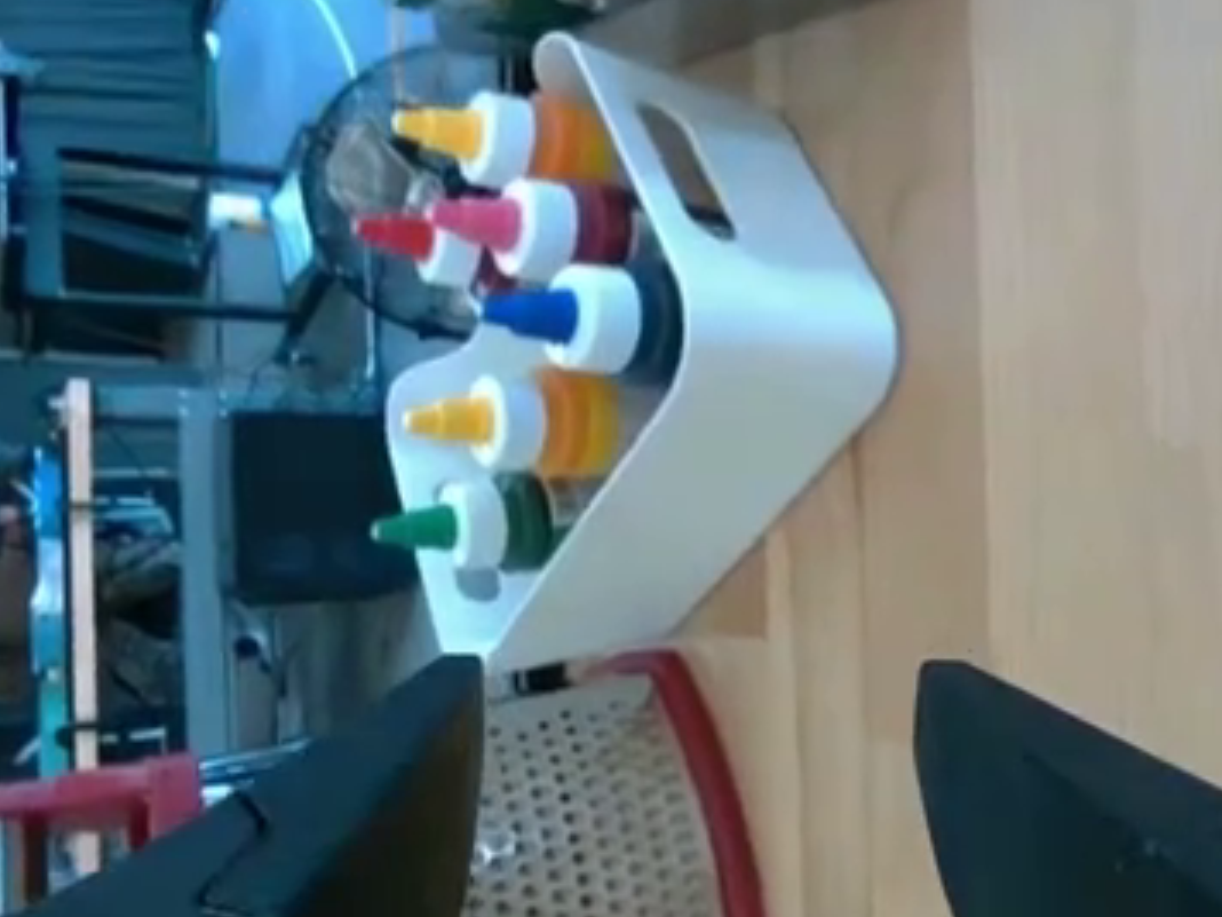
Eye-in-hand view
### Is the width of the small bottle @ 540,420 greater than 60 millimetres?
No

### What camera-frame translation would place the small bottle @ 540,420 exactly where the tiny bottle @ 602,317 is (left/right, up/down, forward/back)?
Right 18 millimetres, then up 22 millimetres, then back 47 millimetres

